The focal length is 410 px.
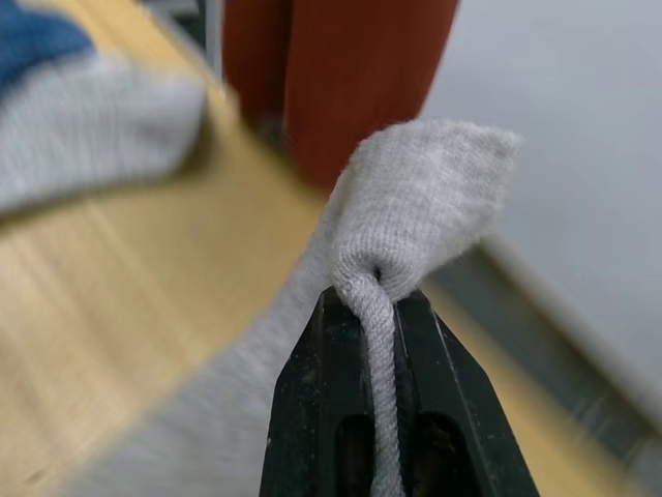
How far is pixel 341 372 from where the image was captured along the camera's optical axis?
63 mm

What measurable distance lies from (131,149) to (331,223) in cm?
14.5

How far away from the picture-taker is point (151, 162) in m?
0.19

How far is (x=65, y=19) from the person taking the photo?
0.786 feet

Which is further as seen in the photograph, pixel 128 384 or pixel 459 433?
pixel 128 384

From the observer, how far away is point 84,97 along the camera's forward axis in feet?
0.69

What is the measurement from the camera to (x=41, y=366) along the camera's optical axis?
0.14 meters

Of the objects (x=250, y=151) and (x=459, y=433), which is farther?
(x=250, y=151)

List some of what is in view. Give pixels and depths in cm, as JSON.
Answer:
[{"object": "grey sock", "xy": [414, 197], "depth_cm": 7.9}]

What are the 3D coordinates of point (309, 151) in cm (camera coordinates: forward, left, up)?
(20.5, 1.0, 4.8)

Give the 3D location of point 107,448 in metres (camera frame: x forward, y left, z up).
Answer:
(0.132, 0.074, -0.067)

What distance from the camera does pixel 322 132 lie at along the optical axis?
19.2 cm

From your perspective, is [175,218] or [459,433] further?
[175,218]

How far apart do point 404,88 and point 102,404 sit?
0.17 metres

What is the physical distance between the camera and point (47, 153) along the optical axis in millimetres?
185

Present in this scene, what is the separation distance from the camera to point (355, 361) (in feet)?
0.21

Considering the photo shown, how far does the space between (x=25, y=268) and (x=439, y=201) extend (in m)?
0.17
